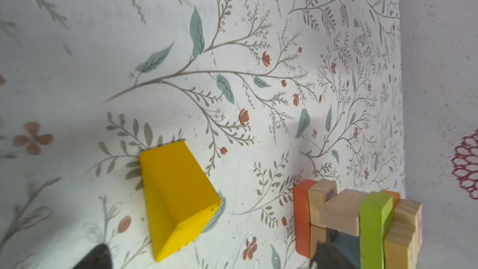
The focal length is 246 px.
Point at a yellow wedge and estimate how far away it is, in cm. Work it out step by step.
Pixel: (179, 197)
Opposite edges: (145, 205), (217, 193)
Size in the image = √((217 - 145)² + (205 - 193)²) = 73 px
Actual size ≈ 3.7 cm
Depth = focal length · actual size / size in the image = 246 · 3.7 / 73 = 12.5 cm
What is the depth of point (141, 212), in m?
0.131
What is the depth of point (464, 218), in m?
0.546
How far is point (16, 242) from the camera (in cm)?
9.6
